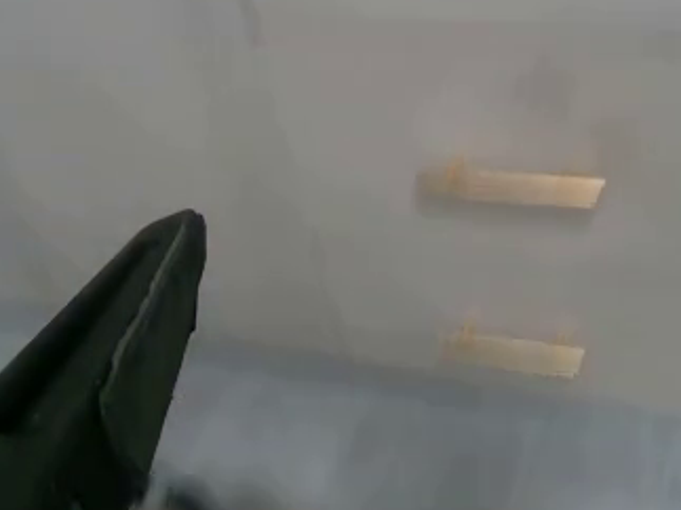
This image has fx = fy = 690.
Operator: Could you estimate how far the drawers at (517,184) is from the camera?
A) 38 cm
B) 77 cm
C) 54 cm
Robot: C
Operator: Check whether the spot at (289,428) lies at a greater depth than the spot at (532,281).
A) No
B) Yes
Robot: B
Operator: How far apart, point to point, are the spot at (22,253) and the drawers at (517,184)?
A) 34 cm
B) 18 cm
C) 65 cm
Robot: C
